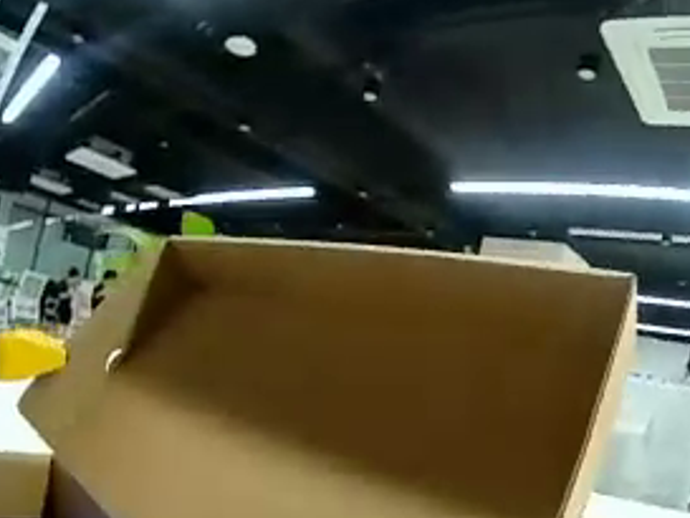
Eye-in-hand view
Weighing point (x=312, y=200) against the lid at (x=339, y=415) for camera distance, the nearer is the lid at (x=339, y=415).
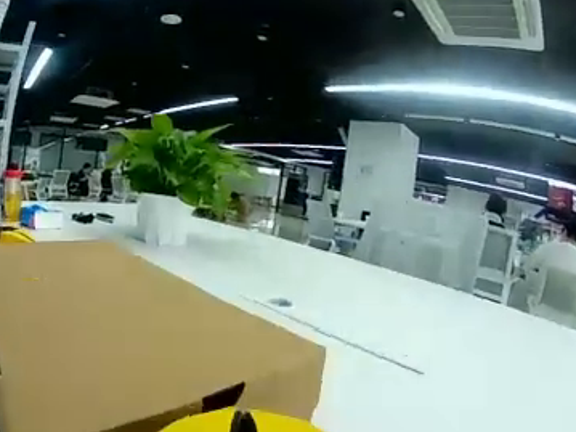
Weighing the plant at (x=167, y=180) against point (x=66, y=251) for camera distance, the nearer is point (x=66, y=251).
